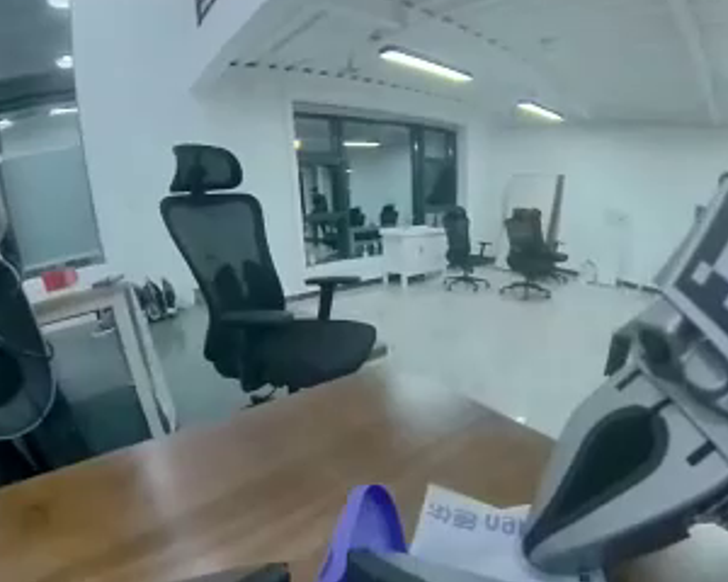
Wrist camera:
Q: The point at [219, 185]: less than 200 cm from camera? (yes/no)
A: Yes
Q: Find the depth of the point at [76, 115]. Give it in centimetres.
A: 286.1 cm
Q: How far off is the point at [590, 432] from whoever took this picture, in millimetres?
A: 171 mm
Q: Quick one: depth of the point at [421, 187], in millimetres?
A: 6020 mm
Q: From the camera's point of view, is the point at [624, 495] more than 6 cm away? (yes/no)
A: Yes
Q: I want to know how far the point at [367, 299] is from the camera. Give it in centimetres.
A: 448.6 cm
